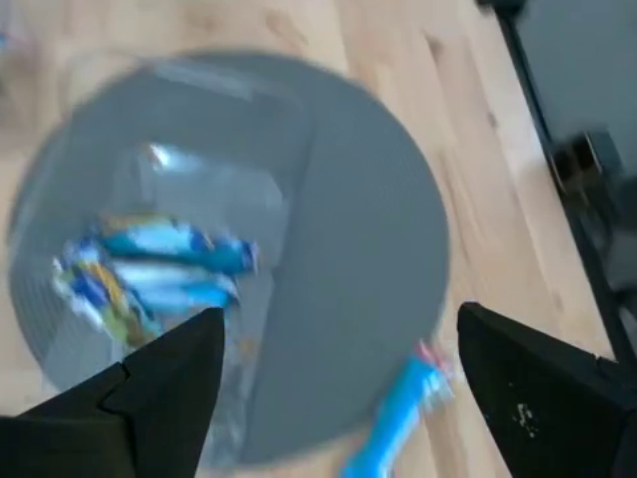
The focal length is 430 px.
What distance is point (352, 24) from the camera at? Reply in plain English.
Estimated at 46.8 centimetres.
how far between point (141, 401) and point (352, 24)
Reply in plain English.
That's roughly 48.5 centimetres.
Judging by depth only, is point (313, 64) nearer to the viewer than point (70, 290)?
No
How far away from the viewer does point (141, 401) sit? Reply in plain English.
6.1 centimetres.
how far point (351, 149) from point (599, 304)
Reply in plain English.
I'd say 27.0 centimetres.
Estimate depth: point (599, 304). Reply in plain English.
Approximately 40.3 centimetres.
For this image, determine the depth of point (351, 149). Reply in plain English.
Point (351, 149) sits about 41.2 centimetres away.
